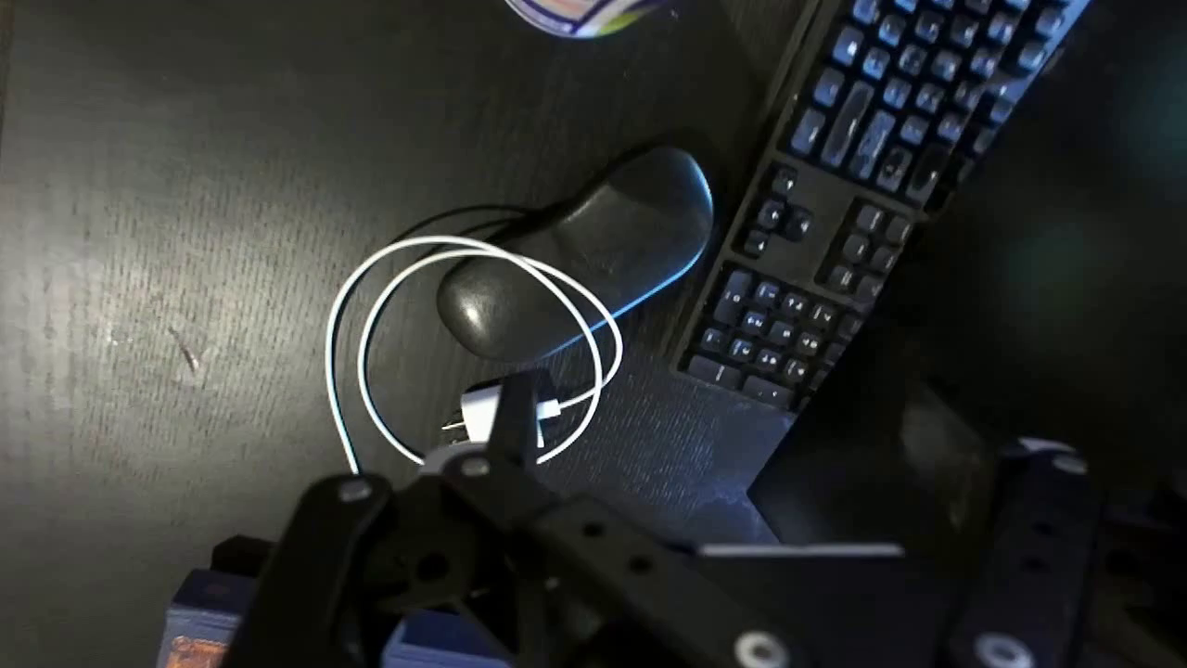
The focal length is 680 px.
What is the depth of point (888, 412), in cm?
36.1
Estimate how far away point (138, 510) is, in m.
0.419
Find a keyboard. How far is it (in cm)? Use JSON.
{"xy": [912, 70], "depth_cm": 37.0}
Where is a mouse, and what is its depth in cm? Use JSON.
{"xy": [619, 237], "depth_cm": 37.5}
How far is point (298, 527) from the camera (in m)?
0.099
